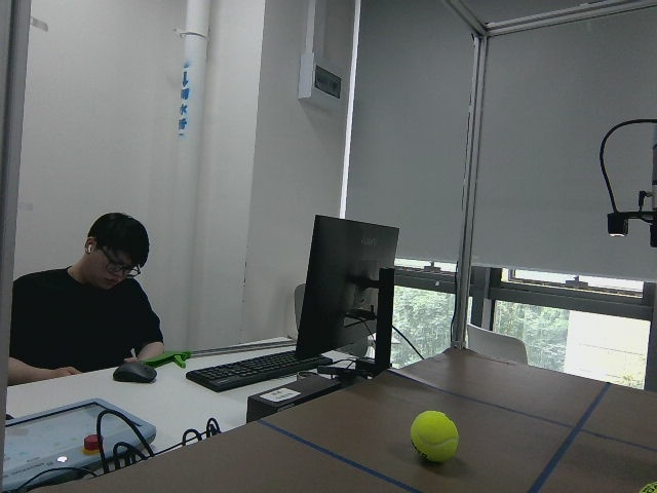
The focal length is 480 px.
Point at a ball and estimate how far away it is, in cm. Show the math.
Location: (434, 433)
Endpoints: (434, 411), (434, 461)
Apparent size = 461 - 411 = 50 px
Actual size ≈ 6.6 cm
Depth = focal length × actual size / apparent size = 480 × 6.6 / 50 = 63.4 cm
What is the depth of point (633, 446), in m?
0.78
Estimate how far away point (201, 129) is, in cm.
264.2
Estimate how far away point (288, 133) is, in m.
2.68
